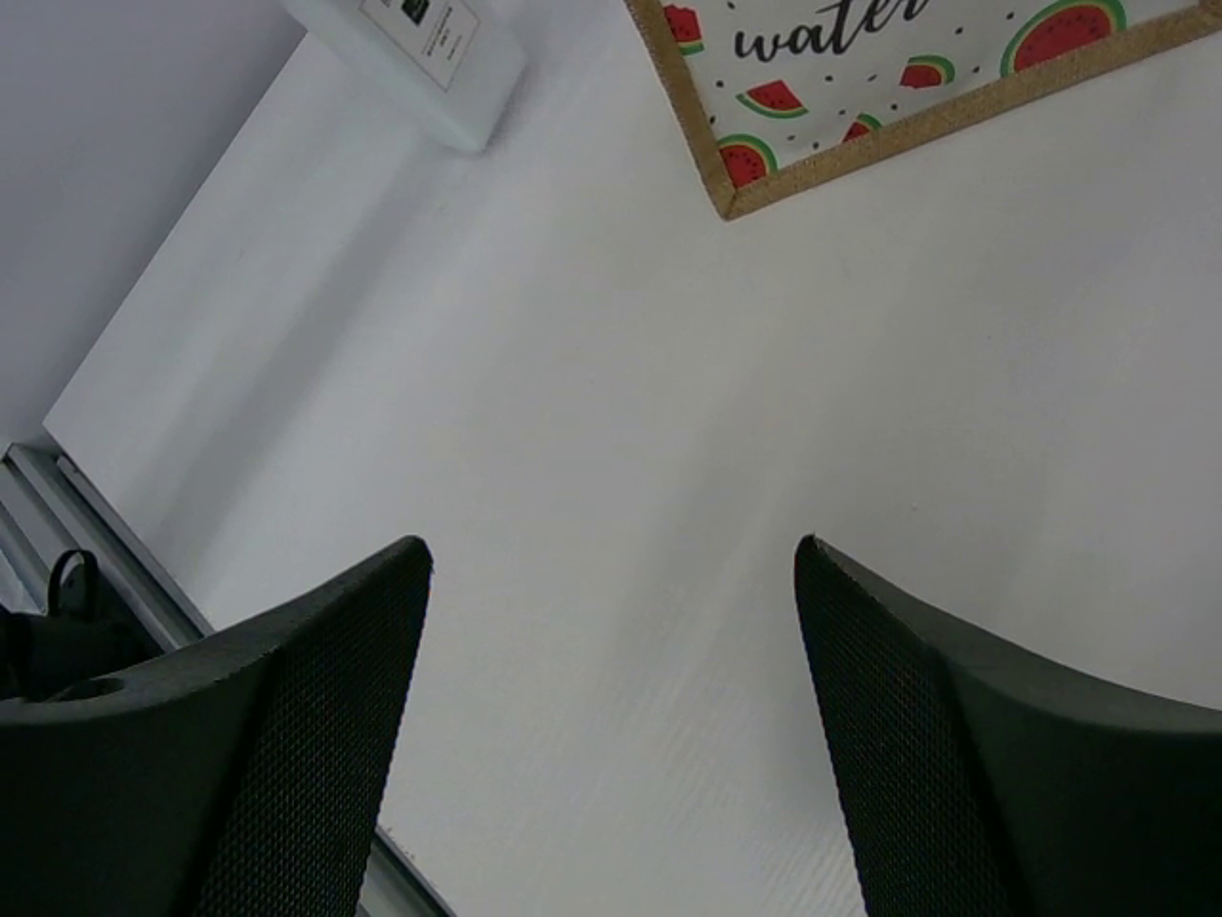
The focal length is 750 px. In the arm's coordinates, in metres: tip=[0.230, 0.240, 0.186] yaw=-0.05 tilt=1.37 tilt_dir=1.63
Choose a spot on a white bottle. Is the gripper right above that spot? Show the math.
White bottle: pixel (443, 58)
Where the gripper would land: (824, 683)
Gap right in the image ≈ -0.157 m
Gap up in the image ≈ 0.350 m
Image right, in the arm's axes = (cos(yaw), sin(yaw)) = (cos(-0.05), sin(-0.05)) = (0.999, -0.050)
Image up, in the arm's axes = (-sin(yaw), cos(yaw)) = (0.050, 0.999)
Move = gap right · image right + gap up · image up = -0.157 · (0.999, -0.050) + 0.350 · (0.050, 0.999) = (-0.139, 0.357) m
New position = tip + move = (0.230, 0.240) + (-0.139, 0.357) = (0.091, 0.597) m
Length of the move = √((-0.139)² + 0.357²) = 0.383 m
Lined up (within 0.02 m)? 0.383 ≥ 0.02, so no
